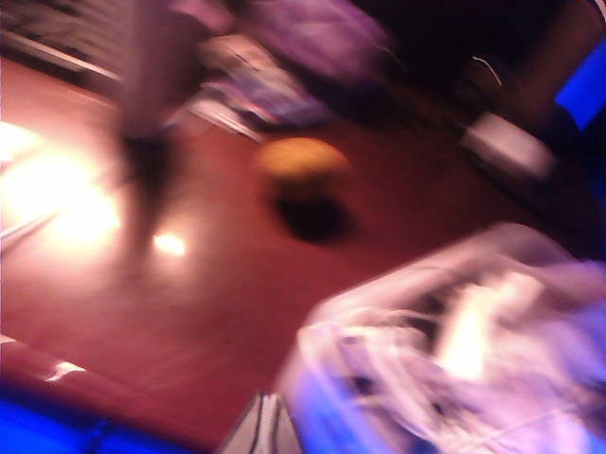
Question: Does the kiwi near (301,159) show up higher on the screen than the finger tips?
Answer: yes

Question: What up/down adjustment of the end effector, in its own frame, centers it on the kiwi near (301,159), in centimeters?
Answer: down: 5 cm

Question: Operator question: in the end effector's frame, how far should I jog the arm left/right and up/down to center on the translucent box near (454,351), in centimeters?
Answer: right: 10 cm and down: 12 cm

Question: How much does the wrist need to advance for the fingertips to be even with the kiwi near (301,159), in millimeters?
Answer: 290 mm

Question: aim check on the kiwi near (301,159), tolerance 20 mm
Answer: no

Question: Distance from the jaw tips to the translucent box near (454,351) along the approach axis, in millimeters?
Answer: 135 mm

